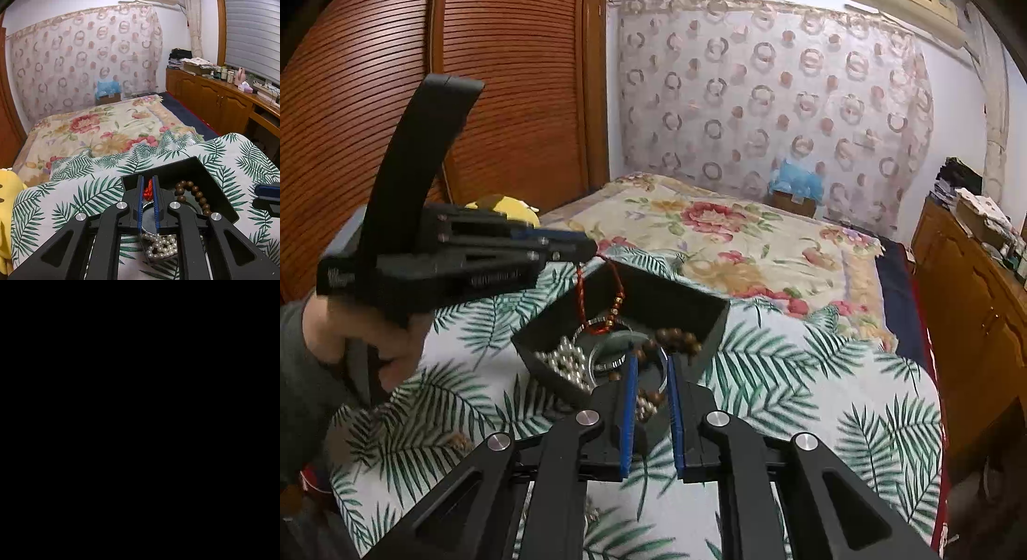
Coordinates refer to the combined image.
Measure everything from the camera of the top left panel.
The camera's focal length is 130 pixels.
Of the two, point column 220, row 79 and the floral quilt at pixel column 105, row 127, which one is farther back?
Point column 220, row 79
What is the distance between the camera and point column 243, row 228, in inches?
~5.3 in
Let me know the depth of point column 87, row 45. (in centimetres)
~137.5 cm
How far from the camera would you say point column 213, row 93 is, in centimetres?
~126.5 cm
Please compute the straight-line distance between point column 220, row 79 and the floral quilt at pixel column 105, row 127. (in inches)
~57.6 in
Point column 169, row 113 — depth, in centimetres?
~106.9 cm
